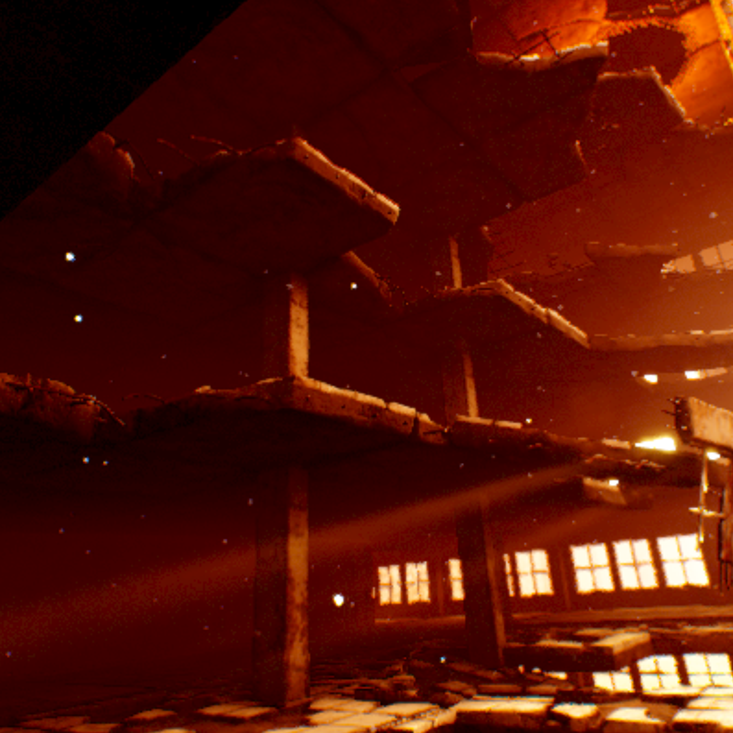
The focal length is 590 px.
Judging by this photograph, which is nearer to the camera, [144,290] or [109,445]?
[109,445]

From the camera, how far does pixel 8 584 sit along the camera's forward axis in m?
12.5

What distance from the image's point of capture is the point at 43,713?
25.5 ft

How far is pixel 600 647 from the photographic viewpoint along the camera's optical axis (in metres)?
9.92

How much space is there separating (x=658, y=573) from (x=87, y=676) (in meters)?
15.6

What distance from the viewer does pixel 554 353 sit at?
43.6 ft

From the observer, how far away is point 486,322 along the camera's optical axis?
454 inches

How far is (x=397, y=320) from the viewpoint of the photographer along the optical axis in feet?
37.1

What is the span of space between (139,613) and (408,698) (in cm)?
963

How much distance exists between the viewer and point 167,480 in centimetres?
883

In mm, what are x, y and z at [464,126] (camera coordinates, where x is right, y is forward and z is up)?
(1832, 10485, 4457)

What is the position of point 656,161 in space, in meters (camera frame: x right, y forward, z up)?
(8.07, 15.44, 5.70)

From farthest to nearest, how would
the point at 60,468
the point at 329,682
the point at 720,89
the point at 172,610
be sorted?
the point at 720,89 > the point at 172,610 > the point at 329,682 > the point at 60,468

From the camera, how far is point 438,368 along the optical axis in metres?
13.9

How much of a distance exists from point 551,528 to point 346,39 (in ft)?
55.3

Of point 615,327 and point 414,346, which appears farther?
point 615,327

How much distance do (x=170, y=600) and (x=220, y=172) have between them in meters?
11.4

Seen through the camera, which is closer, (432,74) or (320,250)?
(320,250)

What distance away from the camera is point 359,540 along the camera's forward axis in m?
20.2

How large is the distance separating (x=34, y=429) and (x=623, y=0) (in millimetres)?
20403

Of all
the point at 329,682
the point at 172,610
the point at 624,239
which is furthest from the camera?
the point at 624,239

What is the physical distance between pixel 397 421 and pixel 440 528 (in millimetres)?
12978

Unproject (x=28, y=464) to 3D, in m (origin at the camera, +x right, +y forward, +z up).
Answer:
(-3.95, 7.39, -1.11)
